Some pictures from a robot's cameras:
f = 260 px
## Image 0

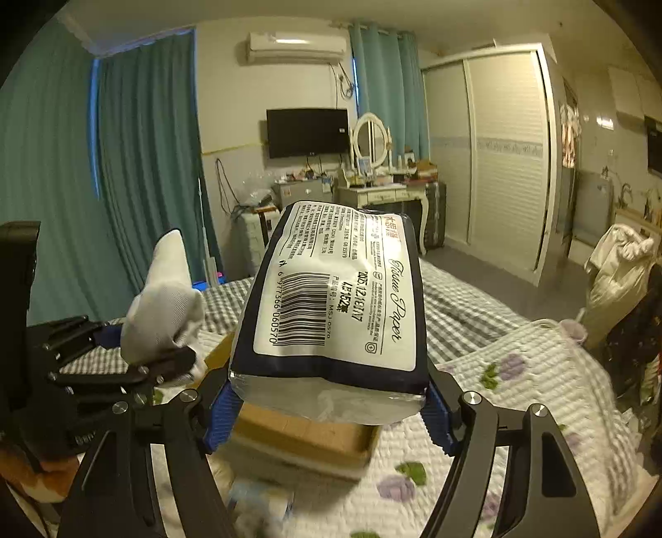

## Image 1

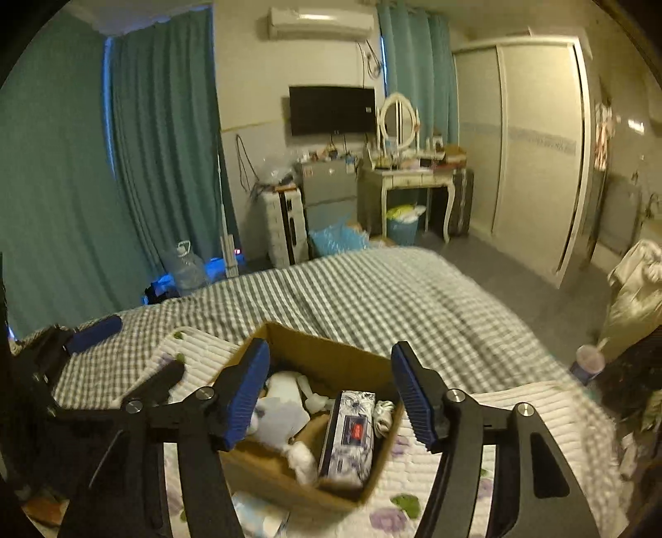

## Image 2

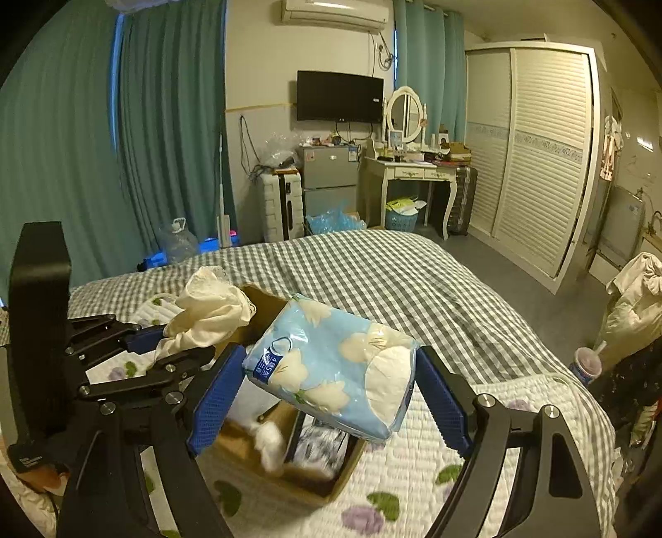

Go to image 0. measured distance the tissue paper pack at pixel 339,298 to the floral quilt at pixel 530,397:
322 mm.
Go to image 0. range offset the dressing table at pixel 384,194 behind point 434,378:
1904 mm.
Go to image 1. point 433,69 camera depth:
1693 mm.
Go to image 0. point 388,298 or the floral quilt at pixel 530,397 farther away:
The floral quilt at pixel 530,397.
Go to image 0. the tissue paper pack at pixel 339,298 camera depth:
90 mm.
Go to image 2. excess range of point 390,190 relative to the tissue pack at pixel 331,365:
1920 mm.
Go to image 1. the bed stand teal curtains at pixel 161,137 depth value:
1444 mm.
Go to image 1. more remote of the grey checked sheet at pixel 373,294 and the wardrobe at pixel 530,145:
The wardrobe.
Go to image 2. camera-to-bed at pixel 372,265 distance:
536 mm.
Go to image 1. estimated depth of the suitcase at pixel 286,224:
1722 mm.
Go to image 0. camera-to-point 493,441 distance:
51 mm.
